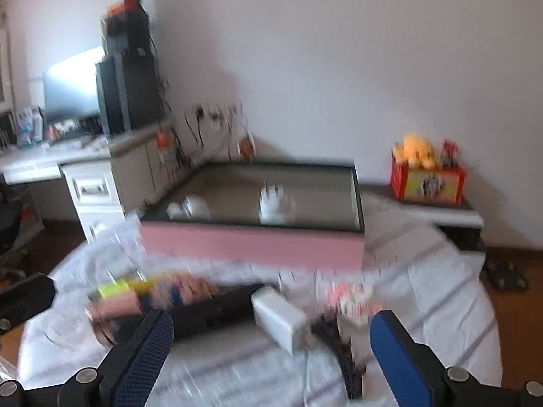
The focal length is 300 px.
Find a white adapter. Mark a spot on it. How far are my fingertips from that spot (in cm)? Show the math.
Where the fingertips would meet: at (272, 318), depth: about 12.9 cm
White adapter: at (278, 318), depth: about 23.7 cm
Forward = object depth - fingertip depth = 23.7 - 12.9 = 10.8 cm
Right of the fingertips: about 0.6 cm
Down from the fingertips: about 3.0 cm
Total distance = sqrt(forward^2 + right^2 + down^2) = sqrt(10.8^2 + 0.6^2 + 3.0^2) = 11.2 cm
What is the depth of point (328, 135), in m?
1.342
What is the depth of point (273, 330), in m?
0.248
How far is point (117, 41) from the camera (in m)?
0.996
